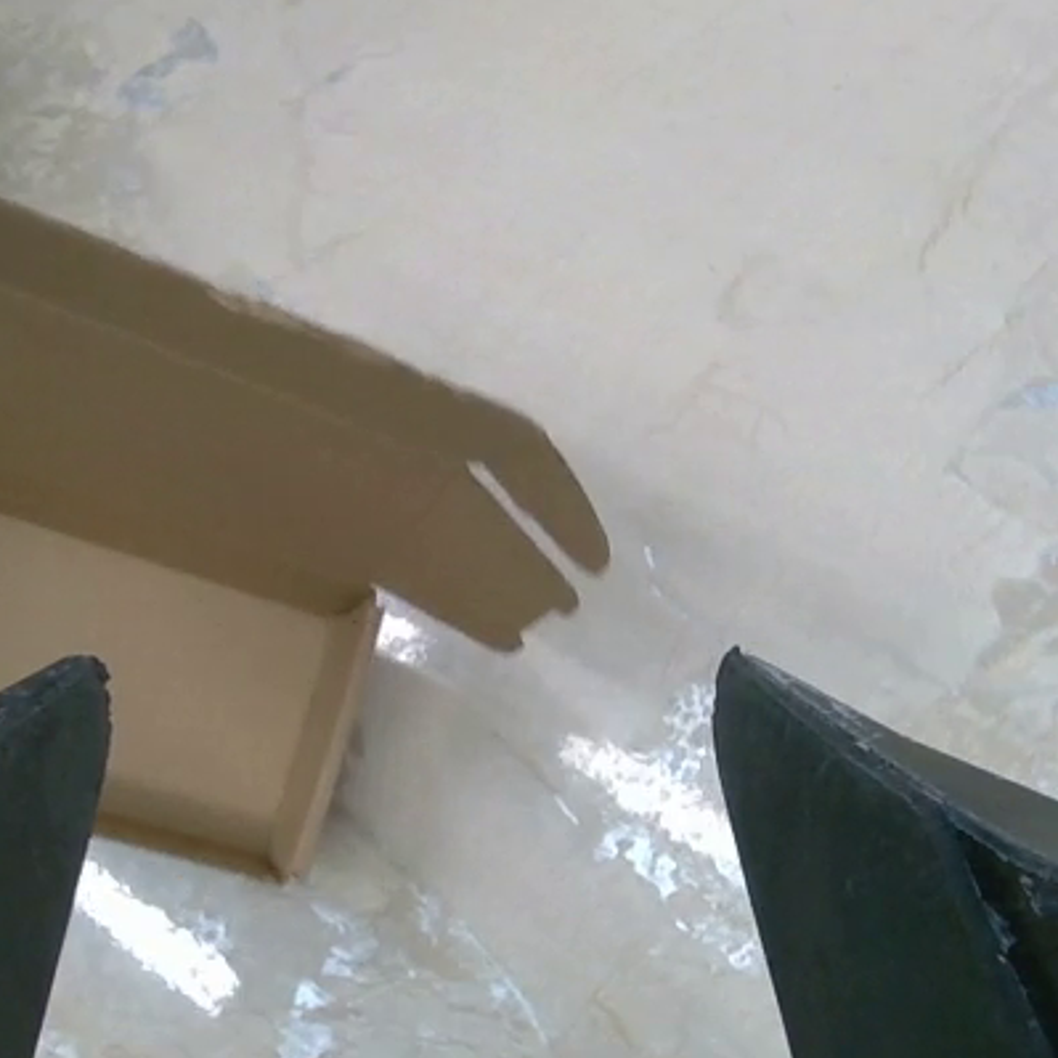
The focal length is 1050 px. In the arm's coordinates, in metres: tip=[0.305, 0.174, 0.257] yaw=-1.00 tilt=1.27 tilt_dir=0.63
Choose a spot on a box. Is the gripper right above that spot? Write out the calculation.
Box: pixel (62, 449)
Where the gripper would land: (534, 855)
Error right in the image: about -0.119 m
Error up in the image: about 0.099 m
Image right, in the arm's axes = (cos(yaw), sin(yaw)) = (cos(-1.00), sin(-1.00)) = (0.540, -0.841)
Image up, in the arm's axes = (-sin(yaw), cos(yaw)) = (0.841, 0.540)
Move = error right * image right + error up * image up = -0.119 * (0.540, -0.841) + 0.099 * (0.841, 0.540) = (0.019, 0.154) m
New position = tip + move = (0.305, 0.174) + (0.019, 0.154) = (0.324, 0.328) m
Length of the move = sqrt(0.019^2 + 0.154^2) = 0.155 m
Lined up (within 0.02 m)? 0.155 >= 0.02, so no
